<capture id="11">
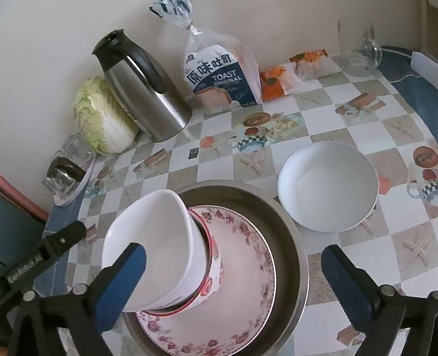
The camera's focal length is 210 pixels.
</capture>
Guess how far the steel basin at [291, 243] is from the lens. Approximately 7.2 inches
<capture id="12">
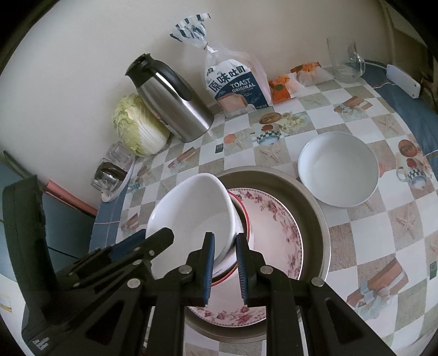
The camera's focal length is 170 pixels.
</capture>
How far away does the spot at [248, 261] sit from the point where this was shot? Approximately 3.4 inches
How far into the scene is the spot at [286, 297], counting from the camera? Approximately 2.2 inches
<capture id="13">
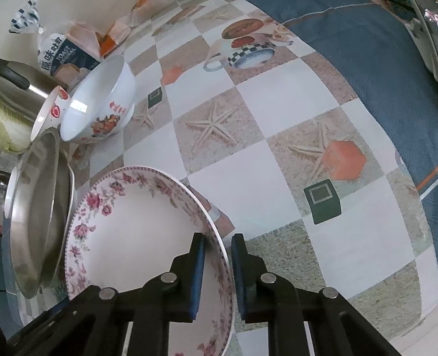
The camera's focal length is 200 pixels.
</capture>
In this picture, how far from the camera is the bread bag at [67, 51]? Approximately 10.7 inches
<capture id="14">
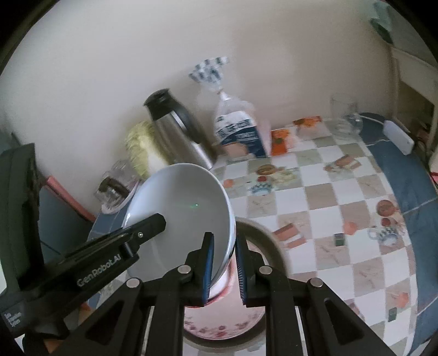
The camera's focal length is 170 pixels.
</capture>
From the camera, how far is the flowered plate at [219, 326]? Approximately 7.9 inches
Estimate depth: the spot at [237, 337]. Approximately 6.6 inches
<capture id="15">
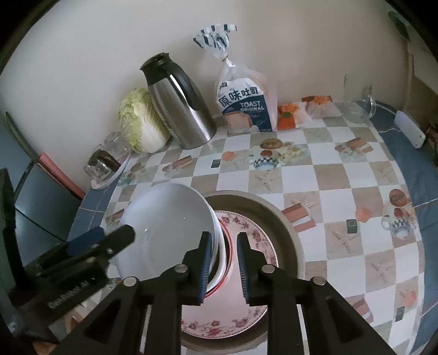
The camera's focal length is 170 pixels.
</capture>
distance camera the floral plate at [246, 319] Approximately 6.1 inches
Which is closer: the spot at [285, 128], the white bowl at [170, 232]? The white bowl at [170, 232]
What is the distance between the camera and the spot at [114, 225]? Approximately 15.6 inches
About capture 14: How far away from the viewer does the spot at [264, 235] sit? Approximately 10.0 inches
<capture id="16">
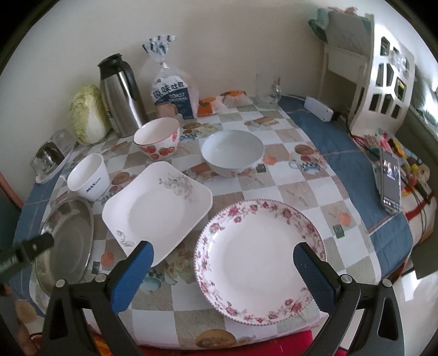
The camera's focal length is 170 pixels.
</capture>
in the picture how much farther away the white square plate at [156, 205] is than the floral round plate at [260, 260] Approximately 2.6 inches
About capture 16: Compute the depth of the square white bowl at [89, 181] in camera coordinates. Approximately 10.4 inches
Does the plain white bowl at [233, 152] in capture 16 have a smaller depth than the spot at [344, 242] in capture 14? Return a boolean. False
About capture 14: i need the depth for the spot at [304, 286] Approximately 2.5 inches
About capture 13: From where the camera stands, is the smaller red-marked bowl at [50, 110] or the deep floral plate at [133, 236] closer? The deep floral plate
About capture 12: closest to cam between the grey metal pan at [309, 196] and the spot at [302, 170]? The grey metal pan at [309, 196]
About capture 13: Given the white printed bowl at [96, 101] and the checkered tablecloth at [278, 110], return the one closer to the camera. The checkered tablecloth
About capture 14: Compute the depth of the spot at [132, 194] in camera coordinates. Approximately 23.8 inches
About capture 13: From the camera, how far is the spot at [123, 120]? Approximately 7.7 inches
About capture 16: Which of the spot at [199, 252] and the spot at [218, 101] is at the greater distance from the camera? The spot at [218, 101]
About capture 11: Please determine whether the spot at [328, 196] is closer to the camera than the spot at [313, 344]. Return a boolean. False
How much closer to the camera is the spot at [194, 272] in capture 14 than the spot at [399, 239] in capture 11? 3.8 inches
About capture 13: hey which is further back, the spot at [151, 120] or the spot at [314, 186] The spot at [151, 120]
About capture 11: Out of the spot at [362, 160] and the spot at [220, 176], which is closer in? The spot at [362, 160]
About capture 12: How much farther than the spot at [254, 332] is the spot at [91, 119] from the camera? Approximately 15.1 inches
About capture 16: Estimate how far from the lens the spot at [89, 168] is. Approximately 12.9 inches
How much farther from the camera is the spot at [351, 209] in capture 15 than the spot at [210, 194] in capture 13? 2.9 inches
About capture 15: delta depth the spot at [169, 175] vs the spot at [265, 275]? Approximately 13.9 inches
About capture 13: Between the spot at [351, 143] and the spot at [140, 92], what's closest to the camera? The spot at [351, 143]
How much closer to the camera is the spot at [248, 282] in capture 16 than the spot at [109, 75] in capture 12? 6.5 inches
